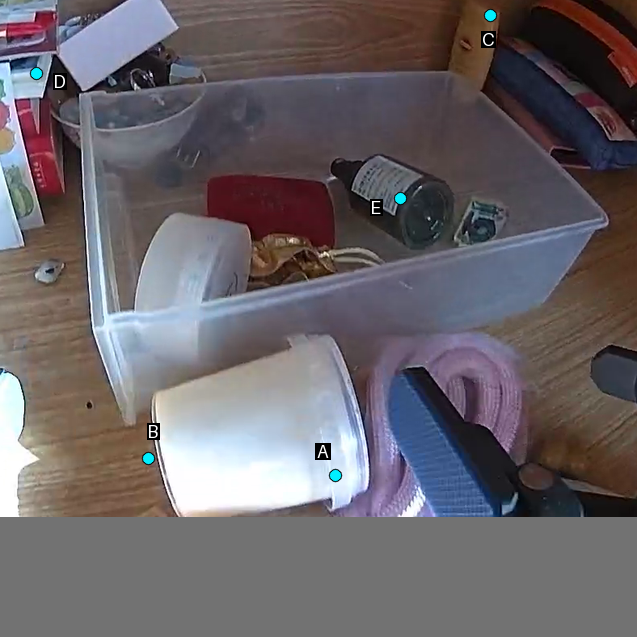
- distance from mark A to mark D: 9.4 in
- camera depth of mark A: 6.1 in
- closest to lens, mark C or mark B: mark B
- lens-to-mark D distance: 8.6 in
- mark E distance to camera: 10.5 in
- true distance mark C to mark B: 16.7 in
